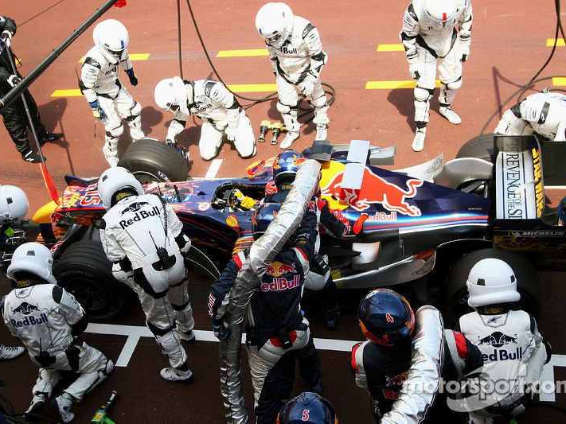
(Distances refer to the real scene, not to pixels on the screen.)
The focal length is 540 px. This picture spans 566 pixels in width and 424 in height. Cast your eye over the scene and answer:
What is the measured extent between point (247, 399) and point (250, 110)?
17.9 feet

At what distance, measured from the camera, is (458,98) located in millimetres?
8480

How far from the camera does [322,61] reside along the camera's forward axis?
24.4 feet

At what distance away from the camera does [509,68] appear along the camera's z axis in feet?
29.1

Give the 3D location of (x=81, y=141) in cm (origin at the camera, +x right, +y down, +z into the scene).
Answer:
(-339, -119, 899)

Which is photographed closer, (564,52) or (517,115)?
(517,115)

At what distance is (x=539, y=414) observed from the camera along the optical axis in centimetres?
435

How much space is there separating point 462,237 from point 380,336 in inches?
84.0

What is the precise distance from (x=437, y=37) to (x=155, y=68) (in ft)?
18.6

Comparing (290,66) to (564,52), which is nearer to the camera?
(290,66)

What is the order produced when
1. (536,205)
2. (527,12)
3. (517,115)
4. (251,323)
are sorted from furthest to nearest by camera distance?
1. (527,12)
2. (517,115)
3. (536,205)
4. (251,323)

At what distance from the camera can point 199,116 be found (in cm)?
800

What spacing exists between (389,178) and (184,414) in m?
2.91

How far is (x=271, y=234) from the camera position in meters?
3.54

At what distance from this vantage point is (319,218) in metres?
4.70

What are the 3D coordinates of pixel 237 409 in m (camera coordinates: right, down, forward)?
(-0.33, 1.44, 3.92)

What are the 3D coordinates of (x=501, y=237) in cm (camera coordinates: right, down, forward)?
(188, 22, 467)

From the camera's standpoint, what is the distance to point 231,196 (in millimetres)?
5520

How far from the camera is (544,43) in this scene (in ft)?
30.4

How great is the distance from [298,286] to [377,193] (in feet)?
5.31

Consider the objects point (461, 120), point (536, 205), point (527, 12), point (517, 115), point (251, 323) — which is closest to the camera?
point (251, 323)

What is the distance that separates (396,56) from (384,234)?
5599 millimetres

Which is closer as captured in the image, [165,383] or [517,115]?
[165,383]
